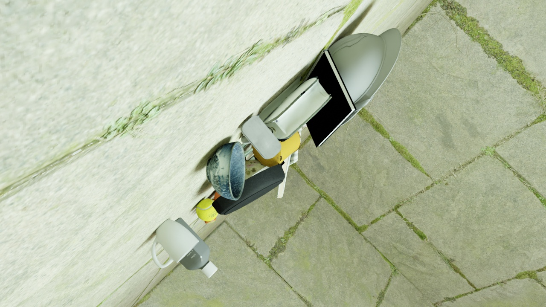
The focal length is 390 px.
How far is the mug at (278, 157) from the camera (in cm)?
103.8
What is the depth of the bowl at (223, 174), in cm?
76.7
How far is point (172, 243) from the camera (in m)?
0.900
